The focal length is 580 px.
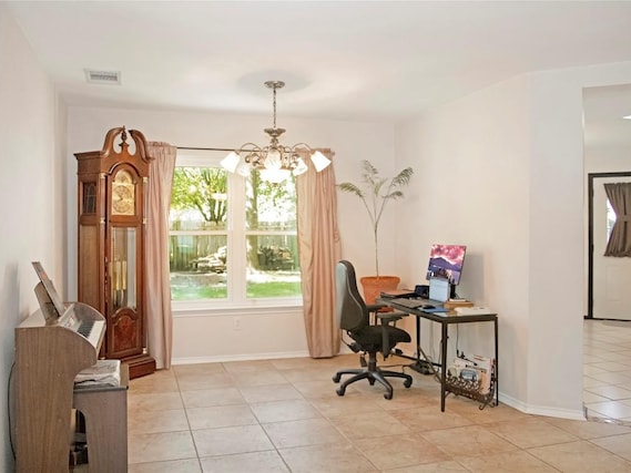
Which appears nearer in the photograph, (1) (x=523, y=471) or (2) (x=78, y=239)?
(1) (x=523, y=471)

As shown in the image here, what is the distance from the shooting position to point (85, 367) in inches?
110

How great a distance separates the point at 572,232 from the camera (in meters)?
4.20

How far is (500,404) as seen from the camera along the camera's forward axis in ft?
14.6

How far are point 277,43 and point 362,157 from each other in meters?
2.84

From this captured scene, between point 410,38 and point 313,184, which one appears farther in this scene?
point 313,184

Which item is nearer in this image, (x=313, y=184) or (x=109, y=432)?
(x=109, y=432)

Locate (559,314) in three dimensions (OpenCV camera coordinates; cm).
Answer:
(178, 57, 423)

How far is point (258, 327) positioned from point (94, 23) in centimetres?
355

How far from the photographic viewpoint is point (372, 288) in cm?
588

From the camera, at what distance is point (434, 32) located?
343cm

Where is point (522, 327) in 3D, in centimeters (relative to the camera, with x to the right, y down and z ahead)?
(155, 68, 432)

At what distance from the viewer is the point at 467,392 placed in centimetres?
447

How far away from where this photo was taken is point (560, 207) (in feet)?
13.9

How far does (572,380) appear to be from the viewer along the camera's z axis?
4204 millimetres

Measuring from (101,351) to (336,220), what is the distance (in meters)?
2.65

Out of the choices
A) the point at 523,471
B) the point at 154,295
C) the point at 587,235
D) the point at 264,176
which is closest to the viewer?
the point at 523,471

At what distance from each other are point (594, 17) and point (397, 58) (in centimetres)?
123

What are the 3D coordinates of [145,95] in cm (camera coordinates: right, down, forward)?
(-147, -122, 500)

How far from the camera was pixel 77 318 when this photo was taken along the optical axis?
12.1ft

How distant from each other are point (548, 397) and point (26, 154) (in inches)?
154

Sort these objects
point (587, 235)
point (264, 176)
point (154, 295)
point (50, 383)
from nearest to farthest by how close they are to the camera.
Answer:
point (50, 383) < point (264, 176) < point (154, 295) < point (587, 235)

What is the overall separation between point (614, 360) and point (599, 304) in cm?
269
